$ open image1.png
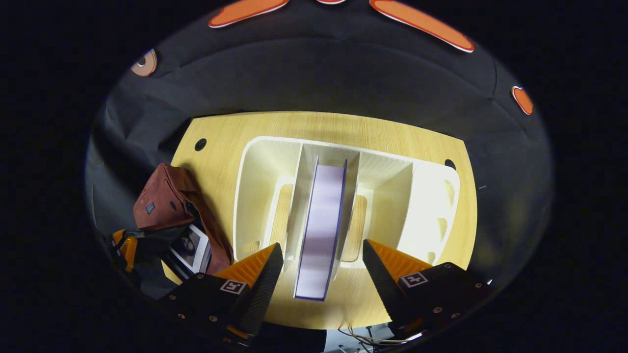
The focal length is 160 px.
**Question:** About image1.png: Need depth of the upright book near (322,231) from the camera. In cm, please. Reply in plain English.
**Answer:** The distance between the camera and the upright book near (322,231) comes out to 13.4 cm.

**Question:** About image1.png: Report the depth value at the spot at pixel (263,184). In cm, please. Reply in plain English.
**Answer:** Seen from the camera, the spot at pixel (263,184) lies at a depth of 31.8 cm.

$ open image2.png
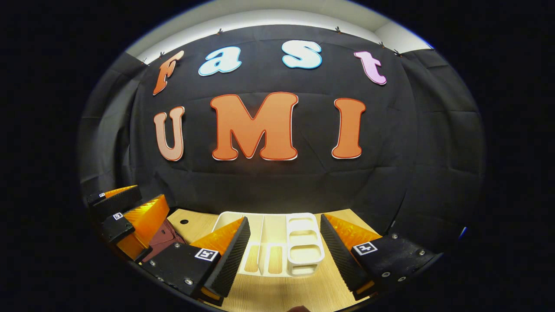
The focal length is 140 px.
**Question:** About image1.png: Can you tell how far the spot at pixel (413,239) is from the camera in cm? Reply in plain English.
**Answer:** The spot at pixel (413,239) lies at roughly 19.0 cm from the camera.

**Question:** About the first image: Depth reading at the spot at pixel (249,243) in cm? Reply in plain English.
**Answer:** The camera is separated from the spot at pixel (249,243) by 27.4 cm.

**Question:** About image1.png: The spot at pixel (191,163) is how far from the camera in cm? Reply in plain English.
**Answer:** The range from the camera to the spot at pixel (191,163) is 42.5 cm.

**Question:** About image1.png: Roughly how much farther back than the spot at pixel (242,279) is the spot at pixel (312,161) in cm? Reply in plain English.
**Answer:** The spot at pixel (312,161) is more remote from the camera than the spot at pixel (242,279) by 18.4 cm.

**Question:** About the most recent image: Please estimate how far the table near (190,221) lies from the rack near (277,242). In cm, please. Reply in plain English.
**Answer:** The vector from the table near (190,221) to the rack near (277,242) has a length of 52.0 cm.

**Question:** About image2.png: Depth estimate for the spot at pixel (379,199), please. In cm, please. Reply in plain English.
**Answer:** The distance from the camera to the spot at pixel (379,199) is 62.8 cm.

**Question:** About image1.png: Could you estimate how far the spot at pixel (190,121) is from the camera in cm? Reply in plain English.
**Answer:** As far as I can tell, the spot at pixel (190,121) is 48.8 cm from the camera.

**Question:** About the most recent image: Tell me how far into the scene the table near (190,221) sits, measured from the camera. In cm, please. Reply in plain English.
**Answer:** The distance between the camera and the table near (190,221) comes out to 61.7 cm.

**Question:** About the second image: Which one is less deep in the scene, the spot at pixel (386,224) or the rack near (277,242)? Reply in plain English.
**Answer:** Looking at the spot at pixel (386,224) and the rack near (277,242), the camera sits closer to the rack near (277,242).

